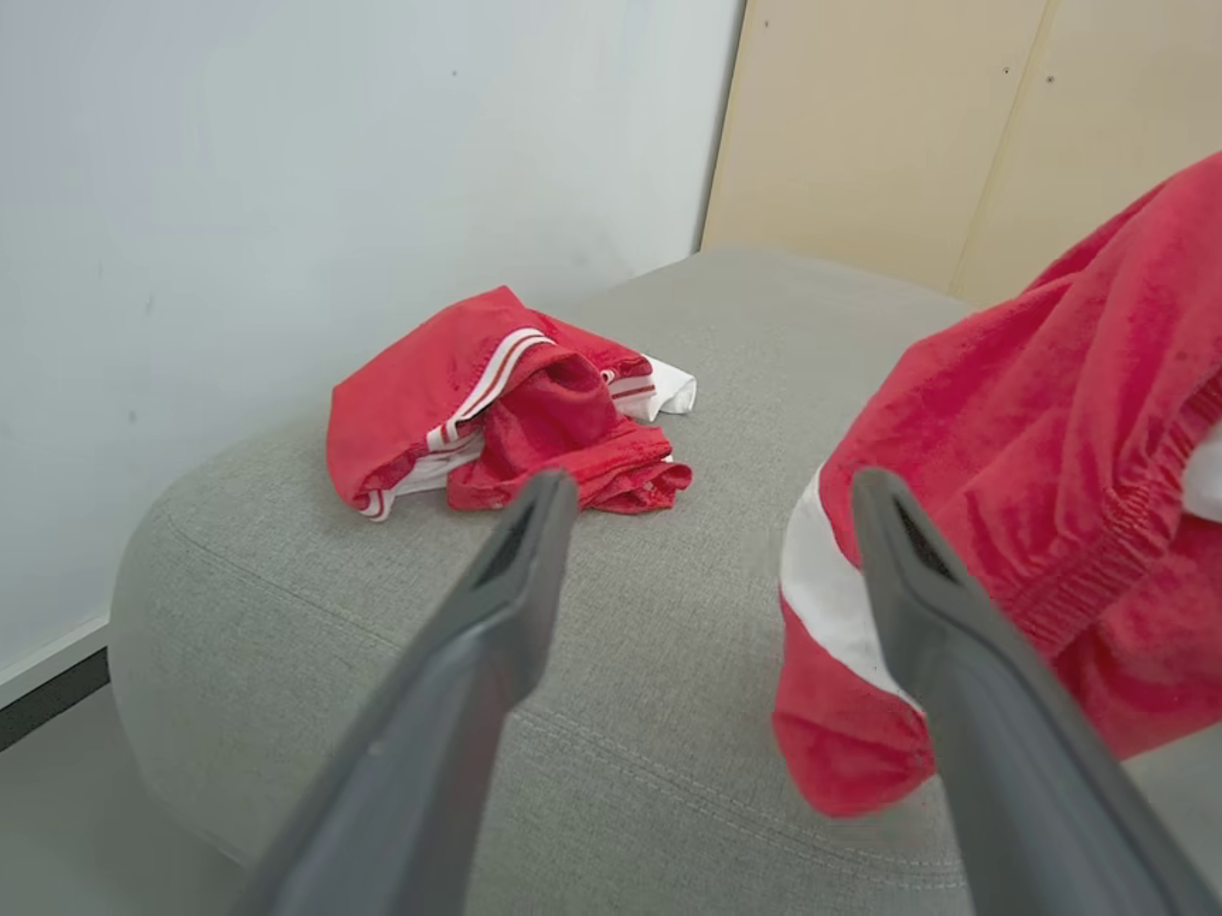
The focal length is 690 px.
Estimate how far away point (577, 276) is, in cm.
119.8
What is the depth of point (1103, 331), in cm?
17.4
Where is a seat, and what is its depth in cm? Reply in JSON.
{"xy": [667, 690], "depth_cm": 33.3}
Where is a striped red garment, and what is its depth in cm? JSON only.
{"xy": [497, 408], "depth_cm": 40.1}
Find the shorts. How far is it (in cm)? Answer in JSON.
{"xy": [1064, 463], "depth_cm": 17.2}
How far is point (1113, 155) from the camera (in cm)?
120.8
